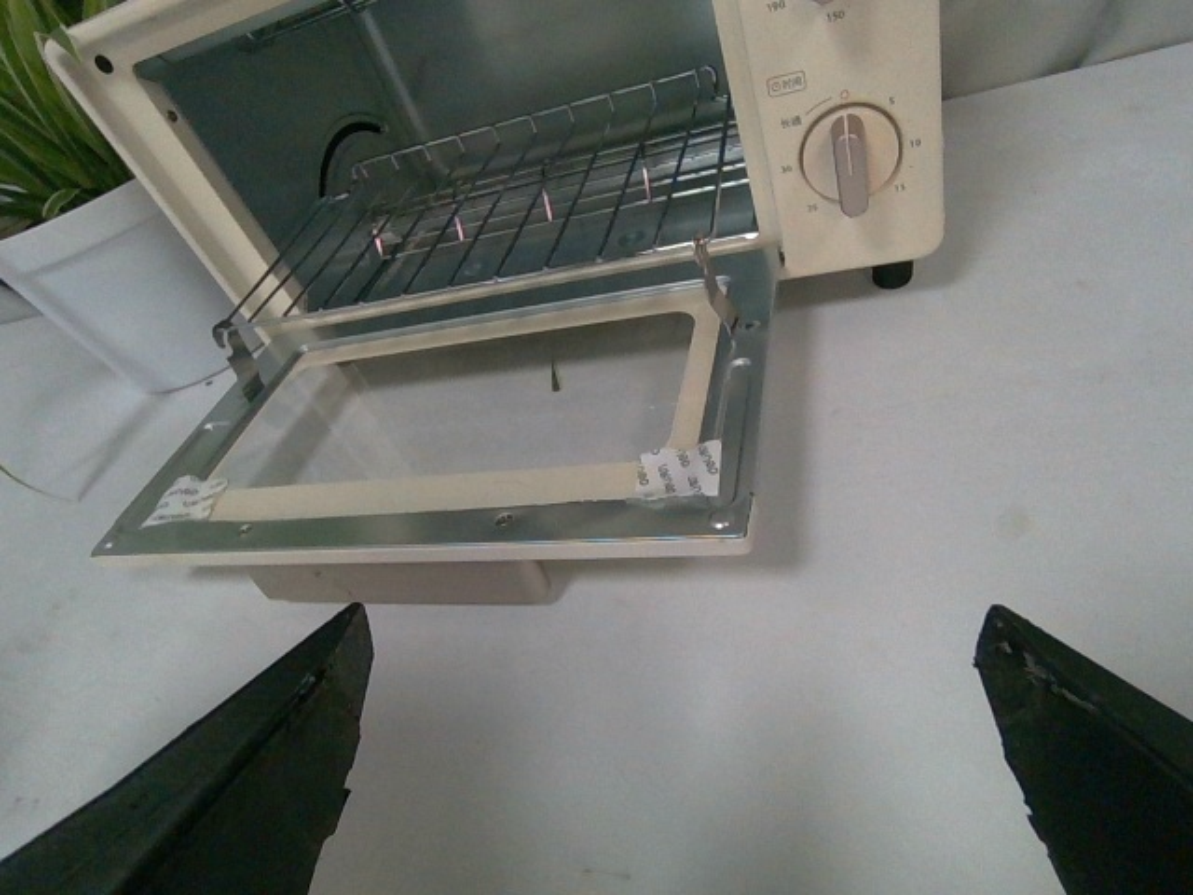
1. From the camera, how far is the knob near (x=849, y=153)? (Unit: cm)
26.7 centimeters.
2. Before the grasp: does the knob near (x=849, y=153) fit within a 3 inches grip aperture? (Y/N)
Y.
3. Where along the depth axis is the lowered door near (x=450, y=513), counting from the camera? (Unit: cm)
26.4 centimeters.
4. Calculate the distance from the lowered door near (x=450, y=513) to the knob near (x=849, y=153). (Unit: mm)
193 millimeters.
